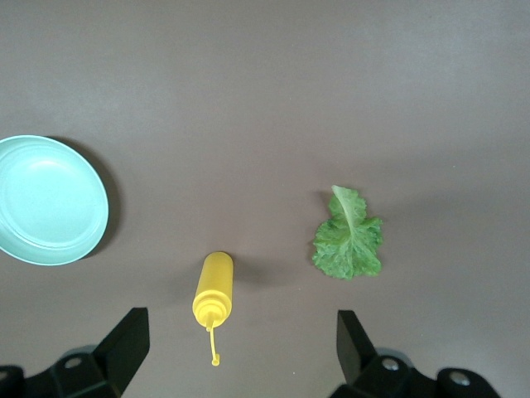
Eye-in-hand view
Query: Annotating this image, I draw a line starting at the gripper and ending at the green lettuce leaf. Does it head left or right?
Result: right
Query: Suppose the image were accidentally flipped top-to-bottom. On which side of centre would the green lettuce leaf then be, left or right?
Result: right
